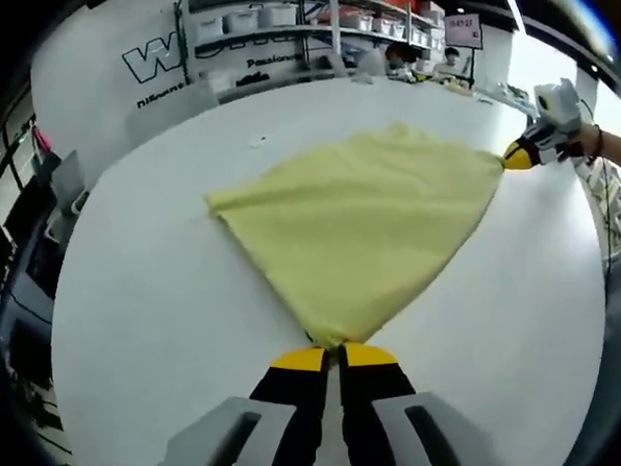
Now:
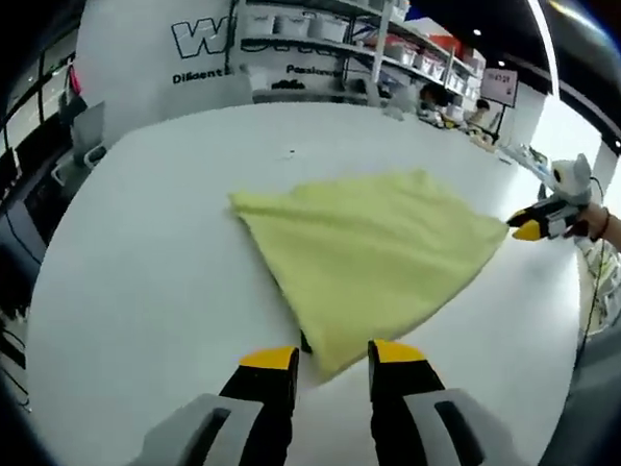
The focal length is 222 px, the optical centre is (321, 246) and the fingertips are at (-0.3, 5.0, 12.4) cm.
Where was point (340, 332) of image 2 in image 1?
[342, 308]
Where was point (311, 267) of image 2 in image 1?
[296, 246]
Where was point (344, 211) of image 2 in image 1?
[322, 179]
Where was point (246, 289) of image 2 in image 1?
[235, 287]
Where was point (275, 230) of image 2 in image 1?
[254, 219]
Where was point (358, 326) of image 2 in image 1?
[361, 297]
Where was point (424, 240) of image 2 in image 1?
[417, 189]
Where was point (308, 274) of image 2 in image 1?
[295, 255]
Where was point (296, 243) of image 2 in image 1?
[277, 226]
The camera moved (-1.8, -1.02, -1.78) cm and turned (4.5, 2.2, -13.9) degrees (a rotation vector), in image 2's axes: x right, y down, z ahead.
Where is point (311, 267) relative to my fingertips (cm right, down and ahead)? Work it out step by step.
In image 1: (296, 246)
Lens distortion: small
Without the rotation = (296, 246) rotated by (-4.5, -2.2, 13.9) degrees = (286, 256)
Parallax in x = 286 − 311 = -25 px
Pixels from centre = 286 − 321 = -35 px
Depth = (focal length × move right − pixels from centre × move ahead) ÷ parallax = (222 × (-1.8) − (-35) × (-1.78)) ÷ (-25) = (-399.6 − 62.3) ÷ (-25) = -461.9 ÷ (-25) = 18.5 cm
Right of the camera = (x − centre x) × depth ÷ focal length = (311 − 321) × 18.5 ÷ 222 = -0.8 cm
Down from the camera = (y − centre y) × depth ÷ focal length = (267 − 246) × 18.5 ÷ 222 = 1.8 cm
From the fingertips = (right, down, depth) − fingertips = (-0.8, 1.8, 18.5) − (-0.3, 5.0, 12.4) = (-0.5, -3.2, 6.1) cm
Between the fingers? no
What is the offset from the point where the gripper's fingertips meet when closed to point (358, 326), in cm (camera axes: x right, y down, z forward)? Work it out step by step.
In image 1: (361, 297)
Lens distortion: too large to triangulate
Depth by eye ≈ 15.4 cm
Right of the camera ≈ 2.8 cm
Down from the camera ≈ 5.9 cm
From the fingertips = (right, down, depth) − fingertips = (2.8, 5.9, 15.4) − (-0.3, 5.0, 12.4) = (3.1, 0.9, 3.0) cm
Between the fingers? no
